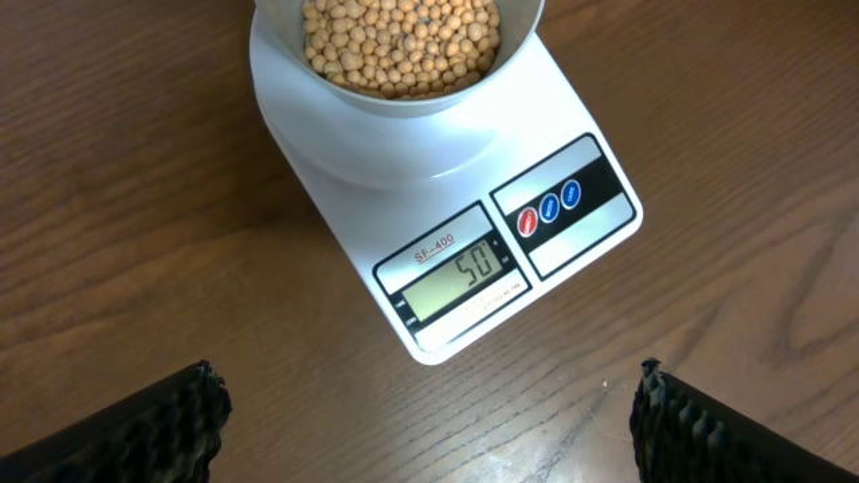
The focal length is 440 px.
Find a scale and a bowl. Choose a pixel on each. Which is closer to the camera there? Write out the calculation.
Scale: pixel (475, 199), depth ~ 22.8 cm
Bowl: pixel (282, 24), depth ~ 17.9 cm
Depths: 17.9 < 22.8
Closer to the camera: bowl
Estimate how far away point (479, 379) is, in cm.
23.9
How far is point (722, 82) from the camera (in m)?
0.27
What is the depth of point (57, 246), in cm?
22.9
